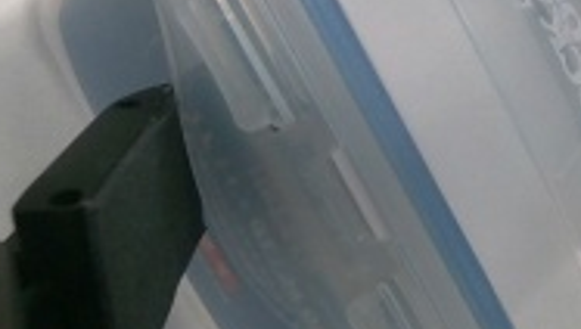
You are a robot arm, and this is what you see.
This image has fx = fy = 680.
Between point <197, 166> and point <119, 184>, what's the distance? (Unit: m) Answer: 0.024 metres.
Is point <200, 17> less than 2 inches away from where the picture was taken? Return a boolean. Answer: False
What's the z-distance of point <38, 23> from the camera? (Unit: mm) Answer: 131 millimetres.
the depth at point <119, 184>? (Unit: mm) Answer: 73 millimetres.
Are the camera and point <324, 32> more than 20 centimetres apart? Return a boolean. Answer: False
